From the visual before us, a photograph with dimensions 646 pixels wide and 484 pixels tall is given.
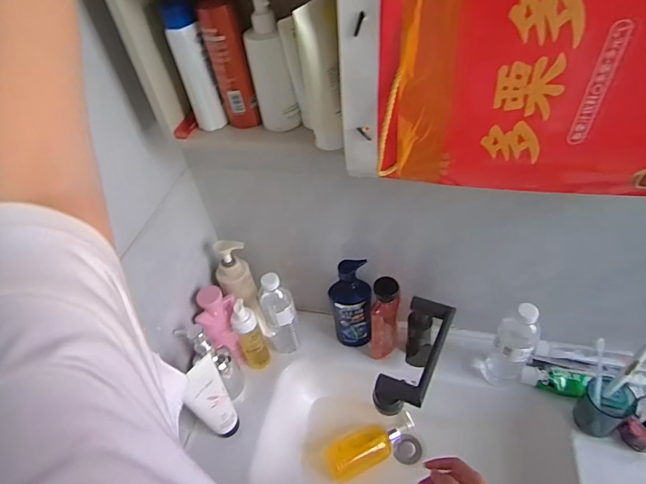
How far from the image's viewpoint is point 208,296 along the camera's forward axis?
747 millimetres

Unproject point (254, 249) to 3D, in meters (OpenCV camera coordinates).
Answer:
(-0.144, 0.016, 0.885)

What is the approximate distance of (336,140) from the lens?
49.1cm

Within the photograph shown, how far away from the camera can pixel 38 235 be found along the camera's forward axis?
184mm

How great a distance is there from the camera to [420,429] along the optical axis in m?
0.843

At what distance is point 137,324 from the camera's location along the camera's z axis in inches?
8.85

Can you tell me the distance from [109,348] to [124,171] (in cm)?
45.5

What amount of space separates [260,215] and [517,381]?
0.576m

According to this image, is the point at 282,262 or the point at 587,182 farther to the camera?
the point at 282,262

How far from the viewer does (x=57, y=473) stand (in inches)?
6.08

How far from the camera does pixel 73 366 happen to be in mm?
171

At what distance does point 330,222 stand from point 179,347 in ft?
1.184

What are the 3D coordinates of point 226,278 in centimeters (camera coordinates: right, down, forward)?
(-18.5, 7.1, 79.9)

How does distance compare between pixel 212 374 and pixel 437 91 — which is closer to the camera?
pixel 437 91

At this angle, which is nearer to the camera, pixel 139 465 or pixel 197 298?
pixel 139 465

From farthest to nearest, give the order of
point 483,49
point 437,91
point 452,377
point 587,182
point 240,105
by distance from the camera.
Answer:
point 452,377 → point 240,105 → point 587,182 → point 437,91 → point 483,49

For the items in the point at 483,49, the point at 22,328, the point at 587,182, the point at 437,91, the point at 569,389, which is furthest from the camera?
the point at 569,389

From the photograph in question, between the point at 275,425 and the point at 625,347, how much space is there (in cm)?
85.1

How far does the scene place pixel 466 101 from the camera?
1.315 ft

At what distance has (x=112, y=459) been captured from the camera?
0.169 metres

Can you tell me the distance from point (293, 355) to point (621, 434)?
1.925 feet

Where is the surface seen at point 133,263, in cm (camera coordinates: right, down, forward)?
(-27.5, 3.1, 60.8)

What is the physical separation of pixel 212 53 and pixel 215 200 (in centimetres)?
32.4
